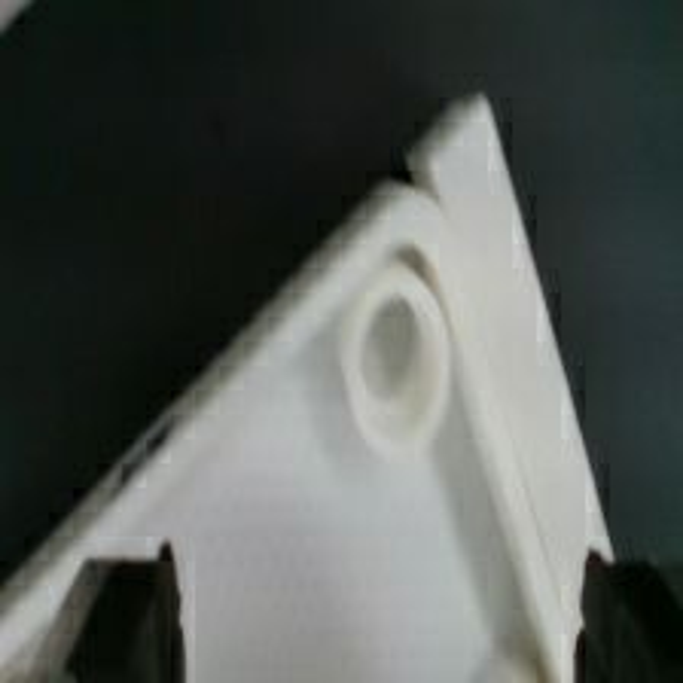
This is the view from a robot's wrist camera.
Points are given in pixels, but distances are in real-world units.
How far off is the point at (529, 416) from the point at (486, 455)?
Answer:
1.7 cm
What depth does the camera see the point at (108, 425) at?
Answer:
17.1 cm
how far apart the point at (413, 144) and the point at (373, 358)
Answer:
4.6 cm
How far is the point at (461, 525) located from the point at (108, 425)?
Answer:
13.4 cm
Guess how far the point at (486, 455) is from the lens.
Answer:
17.1 cm
